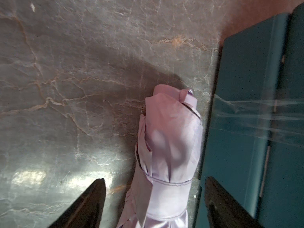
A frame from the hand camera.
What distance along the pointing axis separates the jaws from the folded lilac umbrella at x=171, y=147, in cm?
1.9
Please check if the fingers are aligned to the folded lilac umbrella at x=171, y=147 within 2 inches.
yep
